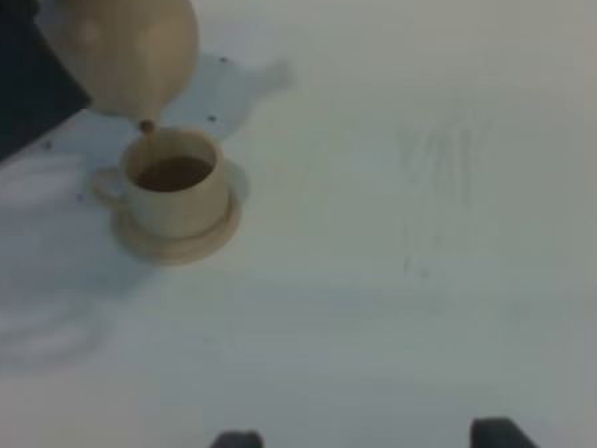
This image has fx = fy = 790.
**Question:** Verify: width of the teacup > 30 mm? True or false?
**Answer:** True

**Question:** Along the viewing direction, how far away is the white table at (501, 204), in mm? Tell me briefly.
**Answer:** Its depth is about 467 mm.

